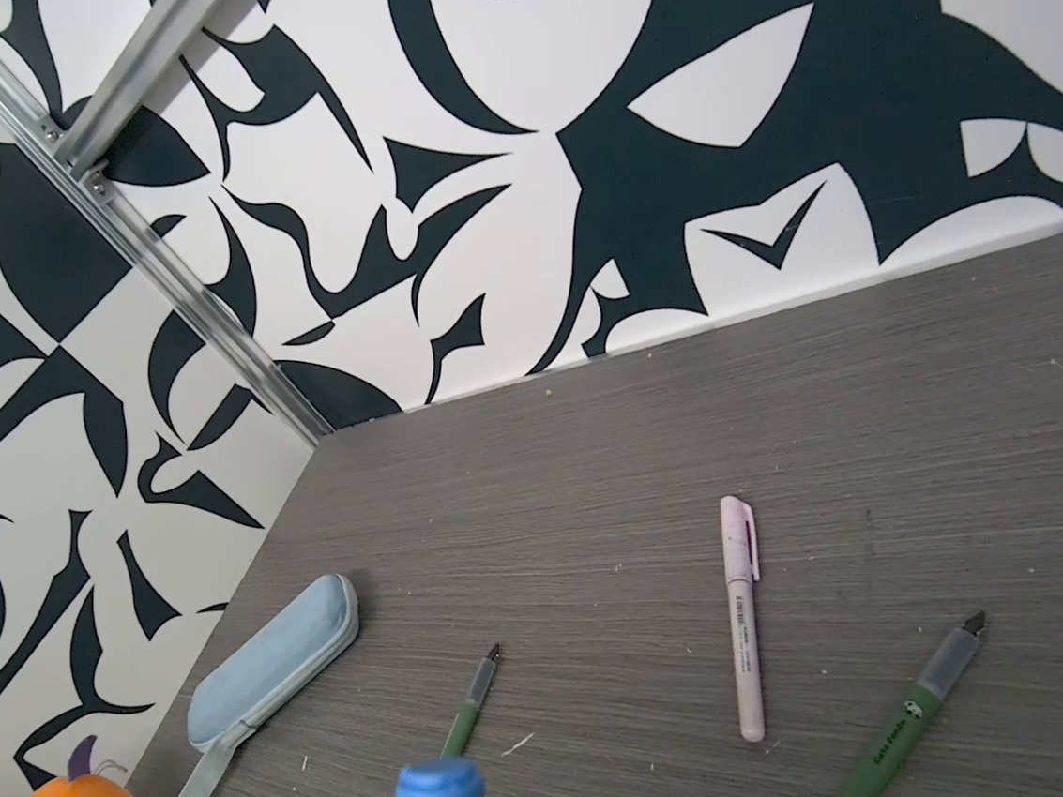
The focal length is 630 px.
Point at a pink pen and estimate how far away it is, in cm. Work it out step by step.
Position in the image: (734, 513)
Edge pixels: (735, 497), (758, 742)
Span in pixels = sqrt((758 - 735)^2 + (742 - 497)^2) = 246 px
Physical span: about 13.4 cm
Distance = focal length * physical span / span in pixels = 630 * 13.4 / 246 = 34.3 cm
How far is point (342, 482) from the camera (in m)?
0.732
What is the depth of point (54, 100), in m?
0.635
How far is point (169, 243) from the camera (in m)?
0.734
